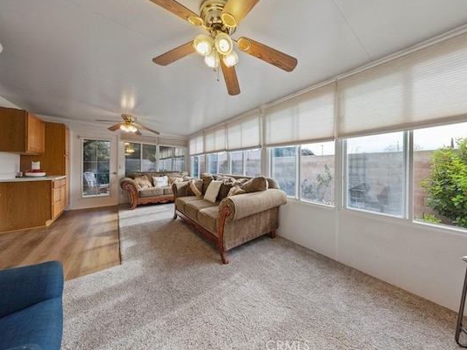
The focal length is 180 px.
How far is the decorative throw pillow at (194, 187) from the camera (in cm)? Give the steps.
Opposite edges: (193, 178), (197, 196)
Real span ≈ 38.6 cm
Span in pixels = √((197 - 193)² + (196 - 178)²) = 18 px
Depth = focal length × real span / span in pixels = 180 × 38.6 / 18 = 386.0 cm
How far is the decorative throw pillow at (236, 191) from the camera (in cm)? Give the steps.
Opposite edges: (227, 194), (244, 190)
Real span ≈ 28.1 cm
Span in pixels = √((244 - 227)² + (194 - 190)²) = 17 px
Depth = focal length × real span / span in pixels = 180 × 28.1 / 17 = 297.5 cm
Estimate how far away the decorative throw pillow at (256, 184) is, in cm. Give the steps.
Opposite edges: (242, 187), (268, 182)
Real span ≈ 39.1 cm
Span in pixels = √((268 - 242)² + (187 - 182)²) = 26 px
Depth = focal length × real span / span in pixels = 180 × 39.1 / 26 = 270.7 cm
